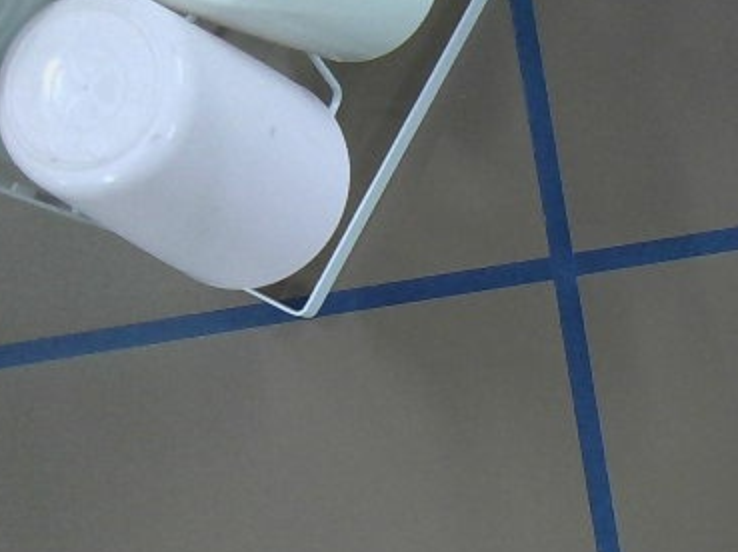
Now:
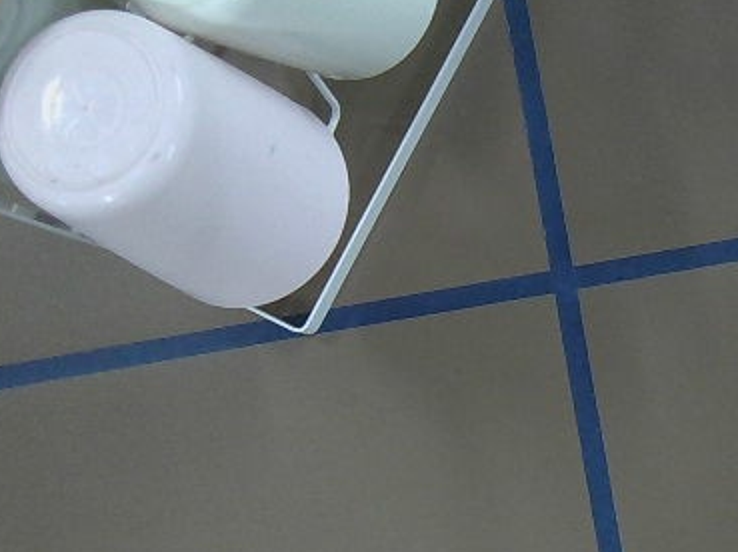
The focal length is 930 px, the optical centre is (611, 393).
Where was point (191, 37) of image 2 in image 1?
[192, 17]
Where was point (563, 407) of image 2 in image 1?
[561, 393]
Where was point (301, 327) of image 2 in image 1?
[299, 310]
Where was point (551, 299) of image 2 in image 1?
[550, 285]
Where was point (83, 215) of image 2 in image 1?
[83, 194]
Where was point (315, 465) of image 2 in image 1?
[312, 448]
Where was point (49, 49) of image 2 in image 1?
[49, 27]
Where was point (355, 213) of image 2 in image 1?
[355, 196]
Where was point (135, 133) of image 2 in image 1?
[135, 113]
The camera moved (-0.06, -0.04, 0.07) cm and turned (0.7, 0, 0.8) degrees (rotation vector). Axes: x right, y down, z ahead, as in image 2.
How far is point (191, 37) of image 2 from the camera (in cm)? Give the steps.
Same point in image 1: (192, 17)
Lens distortion: small
With the camera's turn undone = (192, 17) rotated by (-0.7, 0, -0.8) degrees = (189, 36)
Shift in x = 189 - 191 = -2 px, too small to triangulate
Depth ~ 26.6 cm
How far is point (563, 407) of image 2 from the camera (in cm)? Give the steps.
Same point in image 1: (561, 393)
Lens distortion: small
With the camera's turn undone = (561, 393) rotated by (-0.7, 0, -0.8) degrees = (561, 405)
Shift in x = 561 - 563 = -2 px, too small to triangulate
Depth ~ 40.4 cm
